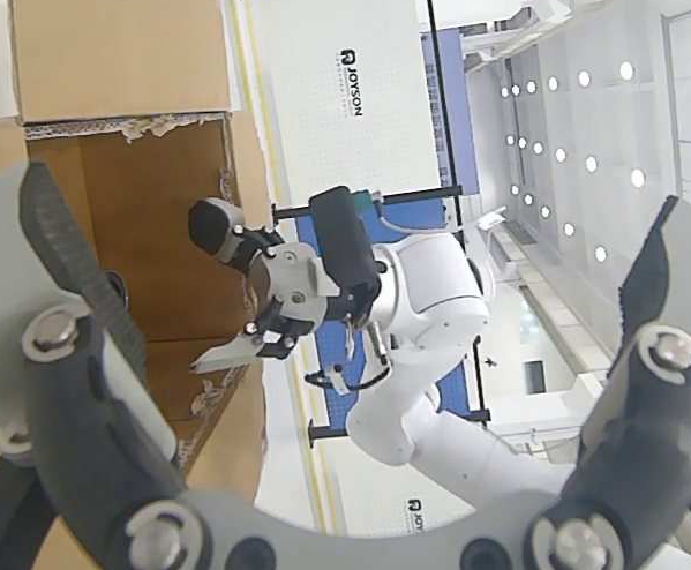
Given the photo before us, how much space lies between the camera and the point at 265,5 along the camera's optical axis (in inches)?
116.09

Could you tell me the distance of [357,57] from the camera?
9.681 feet

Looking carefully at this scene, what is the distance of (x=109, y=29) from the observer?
281mm

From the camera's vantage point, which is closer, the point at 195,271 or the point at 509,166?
the point at 195,271

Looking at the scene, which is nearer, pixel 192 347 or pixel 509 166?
pixel 192 347

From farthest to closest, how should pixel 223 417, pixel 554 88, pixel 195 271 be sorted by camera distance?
pixel 554 88
pixel 195 271
pixel 223 417

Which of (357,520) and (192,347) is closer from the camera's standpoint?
(192,347)

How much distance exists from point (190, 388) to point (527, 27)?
22.672 feet

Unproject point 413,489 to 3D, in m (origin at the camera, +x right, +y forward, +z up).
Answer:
(0.458, 3.943, -1.343)

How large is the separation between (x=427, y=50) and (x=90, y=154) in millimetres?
2932

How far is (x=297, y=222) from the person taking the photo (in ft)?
11.16

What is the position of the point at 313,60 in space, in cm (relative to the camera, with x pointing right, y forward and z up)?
(-19.1, 300.4, 126.7)

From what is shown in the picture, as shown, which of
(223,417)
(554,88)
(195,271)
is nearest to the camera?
(223,417)

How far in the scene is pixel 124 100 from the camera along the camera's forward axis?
0.998 feet

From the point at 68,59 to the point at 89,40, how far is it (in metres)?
0.02

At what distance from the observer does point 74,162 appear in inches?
20.93

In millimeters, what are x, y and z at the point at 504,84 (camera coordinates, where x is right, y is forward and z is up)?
(2142, 7006, 2657)

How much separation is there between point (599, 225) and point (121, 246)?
7.17 meters

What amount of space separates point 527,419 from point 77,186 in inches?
246.85

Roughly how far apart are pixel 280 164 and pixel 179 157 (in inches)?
110.50

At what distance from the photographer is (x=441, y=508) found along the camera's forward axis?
3.95m

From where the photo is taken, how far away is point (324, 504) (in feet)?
13.37

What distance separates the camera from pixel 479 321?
51.3 cm
